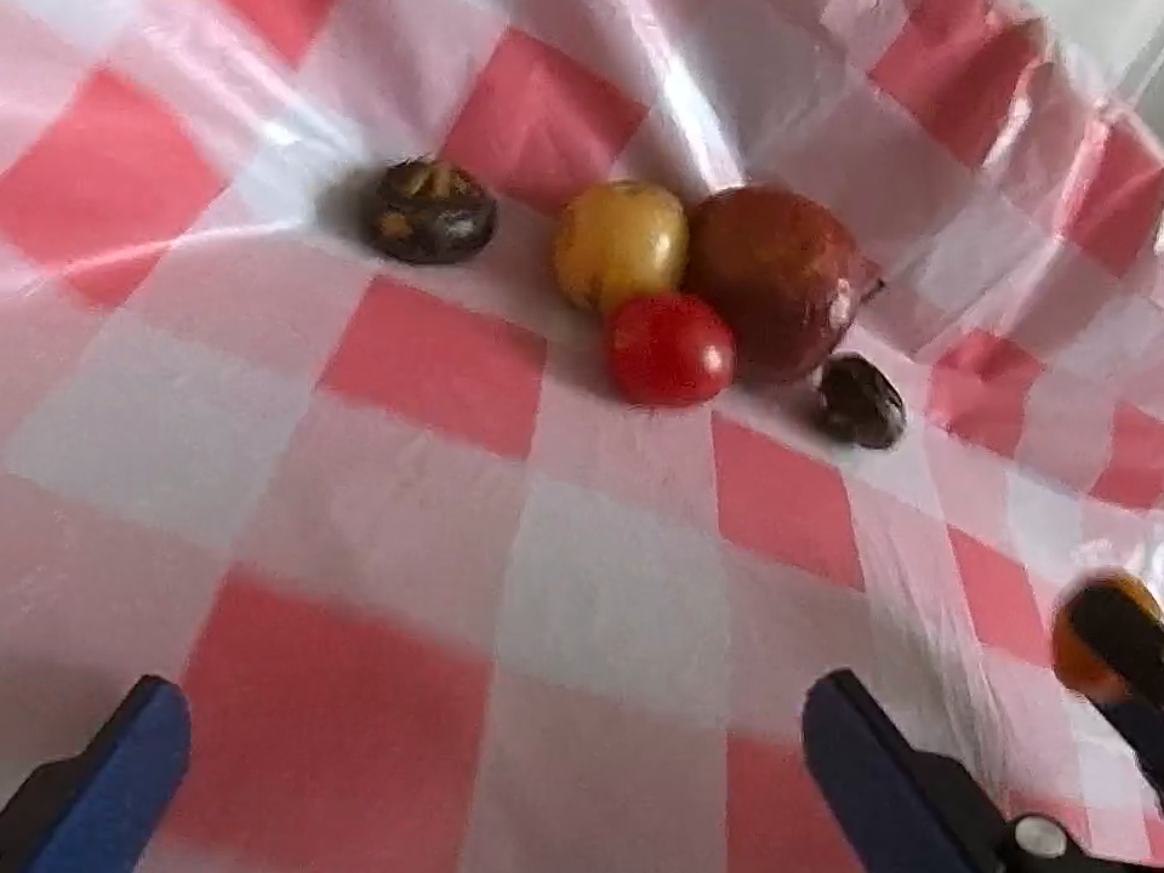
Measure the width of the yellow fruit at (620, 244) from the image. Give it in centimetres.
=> 4.3 centimetres
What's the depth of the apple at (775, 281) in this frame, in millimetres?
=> 208 millimetres
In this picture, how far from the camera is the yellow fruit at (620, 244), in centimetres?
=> 21.5 centimetres
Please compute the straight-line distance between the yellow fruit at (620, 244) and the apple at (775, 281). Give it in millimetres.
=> 48 millimetres
